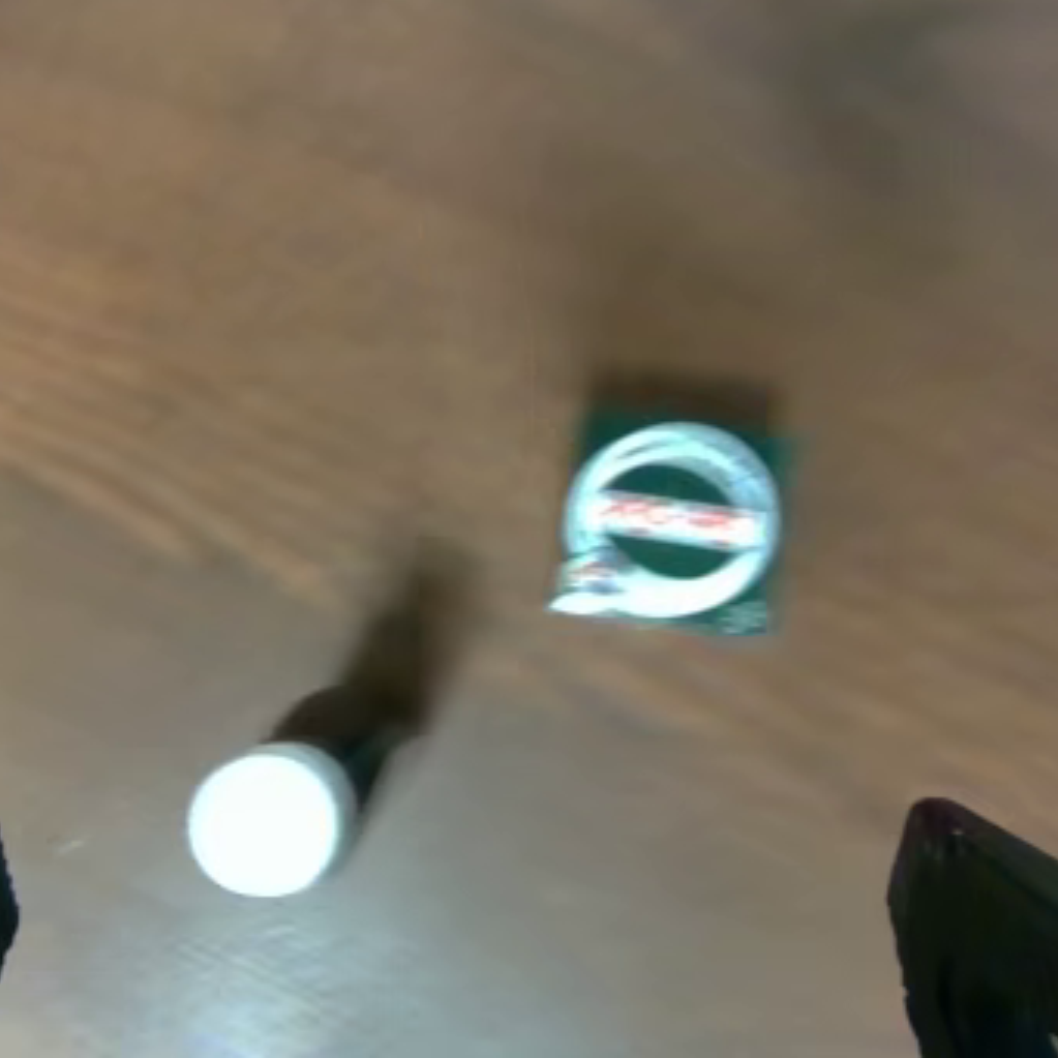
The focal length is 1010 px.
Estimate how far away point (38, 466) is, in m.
0.349
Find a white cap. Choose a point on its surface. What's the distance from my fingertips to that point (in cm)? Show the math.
Where the fingertips would meet: pixel (417, 857), depth: about 9.5 cm
White cap: pixel (271, 820), depth: about 21.3 cm
Forward = object depth - fingertip depth = 21.3 - 9.5 = 11.8 cm
Right of the fingertips: about -3.2 cm
Down from the fingertips: about 3.4 cm
Straight-line distance = sqrt(forward^2 + right^2 + down^2) = sqrt(11.8^2 + (-3.2)^2 + 3.4^2) = 12.7 cm
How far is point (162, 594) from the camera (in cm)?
33.8
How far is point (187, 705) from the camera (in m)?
0.332
